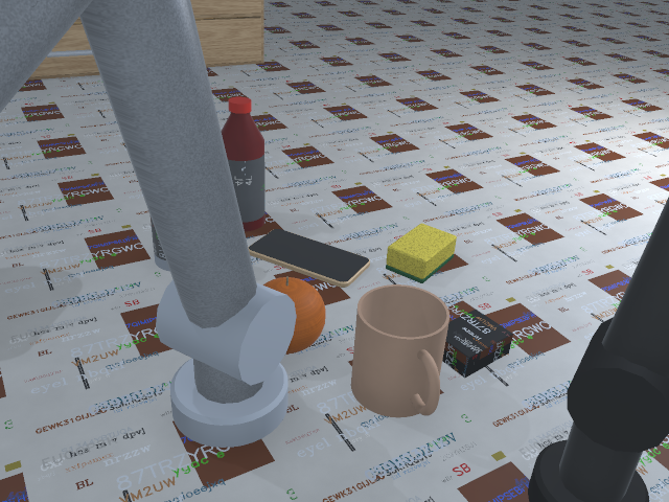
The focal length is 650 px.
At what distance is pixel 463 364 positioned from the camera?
683 millimetres

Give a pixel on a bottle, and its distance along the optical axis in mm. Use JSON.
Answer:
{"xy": [246, 161], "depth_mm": 885}

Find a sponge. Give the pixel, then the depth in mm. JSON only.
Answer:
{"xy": [420, 252], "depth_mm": 843}

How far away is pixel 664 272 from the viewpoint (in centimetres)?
40.7

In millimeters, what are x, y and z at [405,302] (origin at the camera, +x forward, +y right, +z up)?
(670, 73, -53)

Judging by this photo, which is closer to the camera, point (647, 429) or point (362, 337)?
point (647, 429)

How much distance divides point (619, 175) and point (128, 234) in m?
0.88

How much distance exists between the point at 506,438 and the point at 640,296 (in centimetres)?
24.5

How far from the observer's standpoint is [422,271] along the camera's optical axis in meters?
0.83

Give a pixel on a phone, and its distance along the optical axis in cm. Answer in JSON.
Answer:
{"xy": [309, 257], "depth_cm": 87.0}

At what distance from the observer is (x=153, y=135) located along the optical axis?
0.42 metres

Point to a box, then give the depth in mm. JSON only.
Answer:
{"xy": [474, 340], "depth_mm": 699}

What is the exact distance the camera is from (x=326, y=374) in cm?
68.4

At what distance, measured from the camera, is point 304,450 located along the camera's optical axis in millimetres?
596

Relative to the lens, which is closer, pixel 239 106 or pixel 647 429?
pixel 647 429

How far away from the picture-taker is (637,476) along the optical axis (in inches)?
21.17

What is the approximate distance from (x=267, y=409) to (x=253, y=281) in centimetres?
12.4

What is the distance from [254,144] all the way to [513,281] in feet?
1.28

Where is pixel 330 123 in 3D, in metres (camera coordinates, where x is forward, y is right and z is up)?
(1.347, -0.007, 0.261)

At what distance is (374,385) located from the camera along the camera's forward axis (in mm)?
624

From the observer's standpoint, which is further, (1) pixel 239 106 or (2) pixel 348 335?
(1) pixel 239 106
